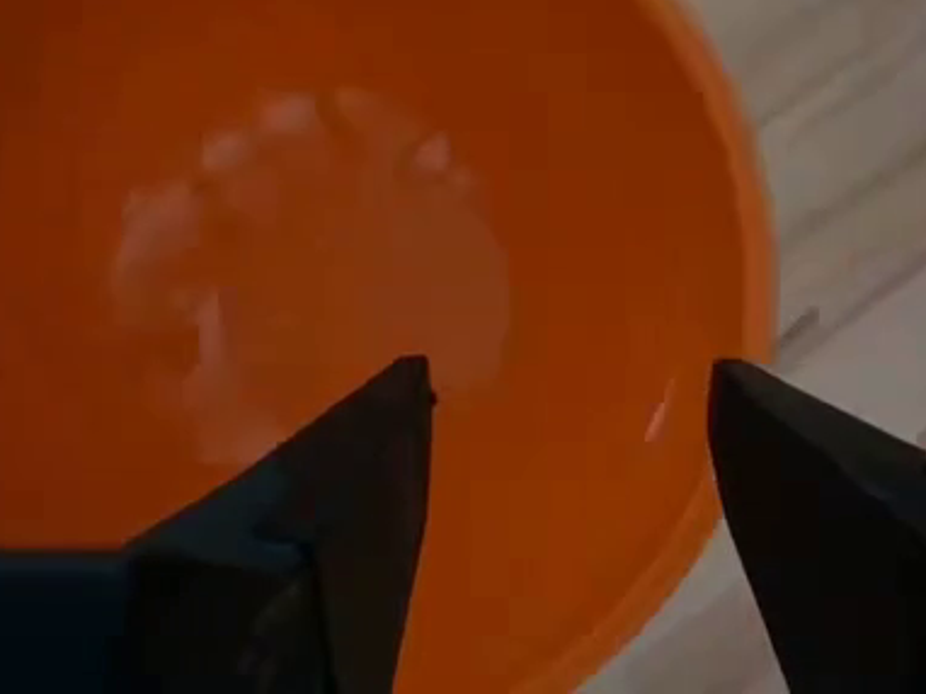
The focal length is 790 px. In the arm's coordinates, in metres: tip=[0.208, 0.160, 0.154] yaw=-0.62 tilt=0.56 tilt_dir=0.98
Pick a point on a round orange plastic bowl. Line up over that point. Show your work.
Round orange plastic bowl: at (301, 127)
Where the gripper would land: (562, 417)
Offset right in the image ≈ -0.078 m
Offset up in the image ≈ 0.087 m
Image right, in the arm's axes = (cos(yaw), sin(yaw)) = (cos(-0.62), sin(-0.62)) = (0.814, -0.581)
Image up, in the arm's axes = (-sin(yaw), cos(yaw)) = (0.581, 0.814)
Move = offset right · image right + offset up · image up = -0.078 · (0.814, -0.581) + 0.087 · (0.581, 0.814) = (-0.013, 0.116) m
Target = tip + move = (0.208, 0.160) + (-0.013, 0.116) = (0.195, 0.276) m
Distance to move = √((-0.013)² + 0.116²) = 0.117 m
Lined up before the move (within 0.02 m)? 0.117 ≥ 0.02, so no
